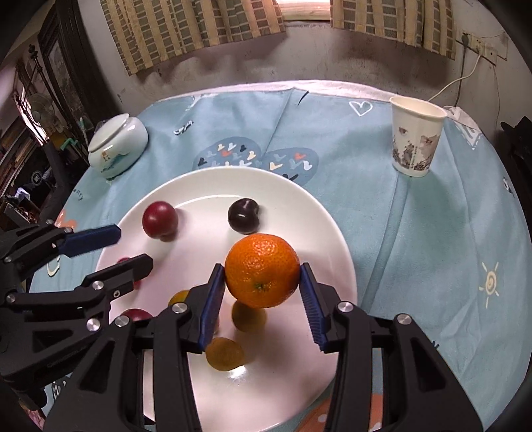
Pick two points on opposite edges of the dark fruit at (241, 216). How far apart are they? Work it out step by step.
Real size ~ 2.8 cm
Edge pixels: (227, 216), (258, 216)
Size in the image = 258 - 227 = 31 px
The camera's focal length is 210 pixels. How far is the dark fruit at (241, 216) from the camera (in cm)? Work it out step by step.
Depth = focal length * real size / size in the image = 210 * 2.8 / 31 = 19.0 cm
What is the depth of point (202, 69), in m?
0.791
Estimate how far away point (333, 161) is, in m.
0.227
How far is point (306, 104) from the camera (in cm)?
30.3
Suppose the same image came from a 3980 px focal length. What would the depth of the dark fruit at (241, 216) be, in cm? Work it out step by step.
Depth = focal length * real size / size in the image = 3980 * 2.8 / 31 = 359.5 cm
